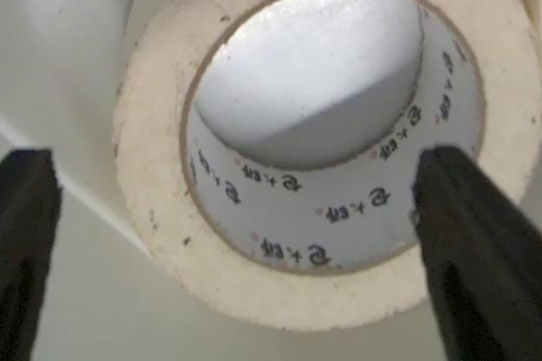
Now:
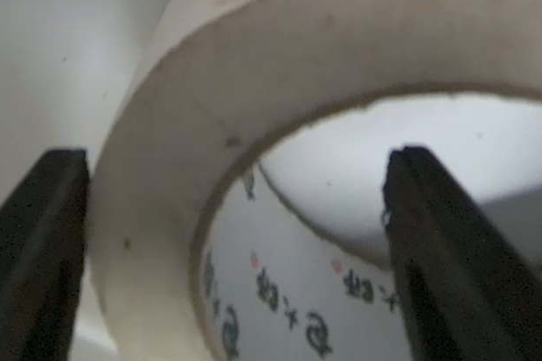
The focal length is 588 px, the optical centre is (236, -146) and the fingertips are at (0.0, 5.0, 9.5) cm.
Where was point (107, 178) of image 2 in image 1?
[144, 49]
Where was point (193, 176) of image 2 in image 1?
[196, 43]
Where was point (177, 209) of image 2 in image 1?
[186, 58]
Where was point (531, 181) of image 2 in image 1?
[357, 87]
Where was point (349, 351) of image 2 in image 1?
[250, 203]
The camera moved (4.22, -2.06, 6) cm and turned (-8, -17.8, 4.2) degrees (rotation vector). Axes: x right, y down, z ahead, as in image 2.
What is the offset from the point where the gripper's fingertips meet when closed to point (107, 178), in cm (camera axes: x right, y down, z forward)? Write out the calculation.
In image 1: (144, 49)
Lens distortion: small
With the camera's turn undone = (144, 49) rotated by (8, 17.8, -4.2) degrees = (339, -39)
Parallax in x = 339 - 107 = 232 px
Pixels from centre = 339 - 236 = 103 px
Depth = (focal length * move right - pixels from centre * move ahead) / parallax = (588 * 4.22 - 103 * 6) / 232 = (2481.36 - 618) / 232 = 1863.36 / 232 = 8.0 cm
Right of the camera ≈ -1.8 cm
Down from the camera ≈ 4.2 cm
Offset = (right, down, depth) - fingertips = (-1.8, 4.2, 8.0) - (0.0, 5.0, 9.5) = (-1.8, -0.8, -1.5) cm
If I closed now, would that point be between the fingertips? maybe
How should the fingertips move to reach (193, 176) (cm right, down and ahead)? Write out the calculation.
In image 1: (196, 43)
Lens distortion: small
With the camera's turn undone = (196, 43) rotated by (8, 17.8, -4.2) degrees = (391, -45)
Parallax in y = -45 - 176 = -221 px
Pixels from centre = -45 - (-146) = 101 px
Depth = (focal length * move down - pixels from centre * move ahead) / parallax = (588 * (-2.06) - 101 * 6) / (-221) = (-1211.28 - 606) / (-221) = -1817.28 / (-221) = 8.2 cm
Right of the camera ≈ -0.6 cm
Down from the camera ≈ 4.2 cm
Offset = (right, down, depth) - fingertips = (-0.6, 4.2, 8.2) - (0.0, 5.0, 9.5) = (-0.6, -0.8, -1.3) cm
If I closed now, would that point be between the fingertips? maybe
